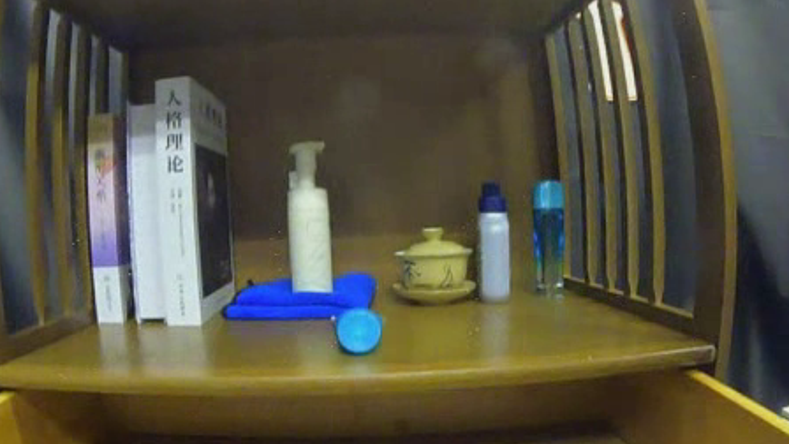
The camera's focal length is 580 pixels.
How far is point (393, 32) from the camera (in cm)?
64.6
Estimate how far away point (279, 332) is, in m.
0.502
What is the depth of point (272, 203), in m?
0.705
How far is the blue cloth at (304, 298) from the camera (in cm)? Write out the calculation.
Actual size ~ 14.7 cm
Opposite edges: (229, 304), (374, 293)
Size in pixels = sqrt((374 - 229)**2 + (304 - 293)**2) = 145 px
Depth = focal length * actual size / size in pixels = 580 * 14.7 / 145 = 58.8 cm
